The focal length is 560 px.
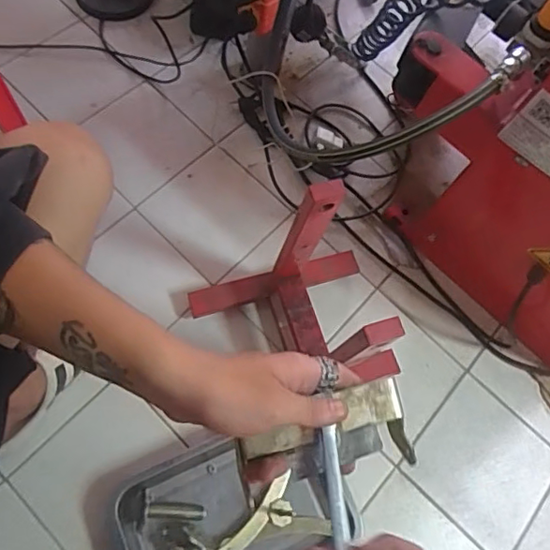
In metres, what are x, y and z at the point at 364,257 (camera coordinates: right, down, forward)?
(0.166, -0.036, 1.035)

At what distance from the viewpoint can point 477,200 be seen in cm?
92.6

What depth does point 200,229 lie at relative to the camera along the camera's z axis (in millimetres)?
1031

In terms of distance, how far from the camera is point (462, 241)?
991 mm

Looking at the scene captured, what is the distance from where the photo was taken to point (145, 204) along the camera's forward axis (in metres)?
1.033

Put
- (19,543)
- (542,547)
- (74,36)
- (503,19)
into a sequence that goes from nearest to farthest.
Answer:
(503,19) → (19,543) → (542,547) → (74,36)

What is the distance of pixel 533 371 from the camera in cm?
100.4

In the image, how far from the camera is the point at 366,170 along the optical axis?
1.105 m

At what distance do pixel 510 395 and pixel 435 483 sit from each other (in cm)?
20.6

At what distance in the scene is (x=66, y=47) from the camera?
114.9 centimetres

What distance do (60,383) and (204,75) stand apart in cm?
68.0

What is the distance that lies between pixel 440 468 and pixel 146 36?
3.345 feet

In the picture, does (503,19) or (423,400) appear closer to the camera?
(503,19)

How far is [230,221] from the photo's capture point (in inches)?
41.02

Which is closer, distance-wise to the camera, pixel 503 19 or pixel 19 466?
pixel 503 19

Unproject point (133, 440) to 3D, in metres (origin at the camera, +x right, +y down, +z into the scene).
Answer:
(-0.213, 0.245, 0.884)

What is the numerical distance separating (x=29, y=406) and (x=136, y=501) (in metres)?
0.204

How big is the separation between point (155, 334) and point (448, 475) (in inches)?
28.30

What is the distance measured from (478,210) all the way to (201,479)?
615mm

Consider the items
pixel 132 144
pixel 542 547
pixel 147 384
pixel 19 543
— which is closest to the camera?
pixel 147 384

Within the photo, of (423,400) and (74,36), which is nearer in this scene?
(423,400)

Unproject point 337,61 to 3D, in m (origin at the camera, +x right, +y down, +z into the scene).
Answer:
(0.142, -0.484, 1.214)

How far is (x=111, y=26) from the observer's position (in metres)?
1.195
